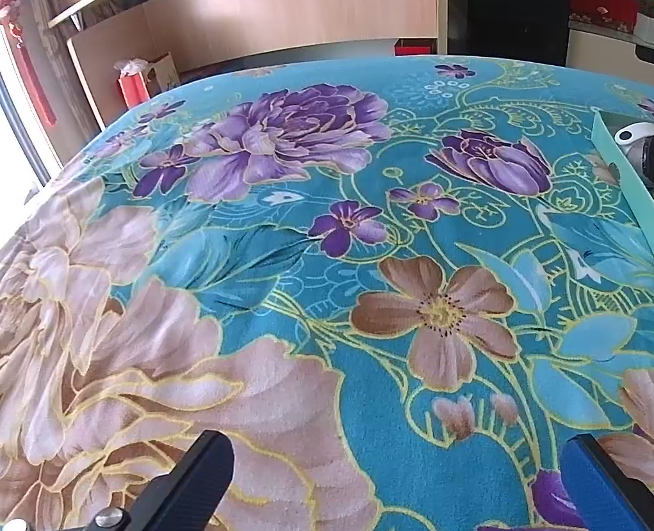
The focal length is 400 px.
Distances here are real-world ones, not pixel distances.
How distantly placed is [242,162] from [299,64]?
256mm

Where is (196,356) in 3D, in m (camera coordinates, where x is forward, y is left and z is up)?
(0.180, 0.064, -0.042)

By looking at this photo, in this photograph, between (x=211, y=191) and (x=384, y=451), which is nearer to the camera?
(x=384, y=451)

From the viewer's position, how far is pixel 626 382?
124 mm

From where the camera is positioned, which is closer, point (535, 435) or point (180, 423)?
point (535, 435)

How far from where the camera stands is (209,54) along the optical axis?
144.0 centimetres

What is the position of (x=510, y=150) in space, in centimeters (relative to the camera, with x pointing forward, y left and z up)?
(26.8, -13.5, 9.2)

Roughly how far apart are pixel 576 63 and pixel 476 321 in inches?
53.10

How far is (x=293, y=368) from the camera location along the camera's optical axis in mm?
164

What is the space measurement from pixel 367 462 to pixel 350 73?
41.0 centimetres

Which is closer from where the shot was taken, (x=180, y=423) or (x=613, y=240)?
(x=180, y=423)

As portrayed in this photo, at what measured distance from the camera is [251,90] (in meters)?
0.434

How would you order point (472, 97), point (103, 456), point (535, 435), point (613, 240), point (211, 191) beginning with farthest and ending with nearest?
point (472, 97), point (211, 191), point (613, 240), point (103, 456), point (535, 435)

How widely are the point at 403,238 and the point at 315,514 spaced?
0.473 feet

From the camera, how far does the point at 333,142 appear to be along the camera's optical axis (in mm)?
306

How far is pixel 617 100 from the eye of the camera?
31.1 centimetres

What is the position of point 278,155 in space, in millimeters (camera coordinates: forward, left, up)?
(303, 40, 88)

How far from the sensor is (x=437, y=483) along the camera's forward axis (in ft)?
0.387

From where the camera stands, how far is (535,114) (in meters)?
0.301

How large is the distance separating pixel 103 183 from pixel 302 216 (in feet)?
0.724

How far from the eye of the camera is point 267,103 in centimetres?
39.1

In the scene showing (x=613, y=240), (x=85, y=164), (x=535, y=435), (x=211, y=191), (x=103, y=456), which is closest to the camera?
(x=535, y=435)

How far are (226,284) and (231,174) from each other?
0.120 metres
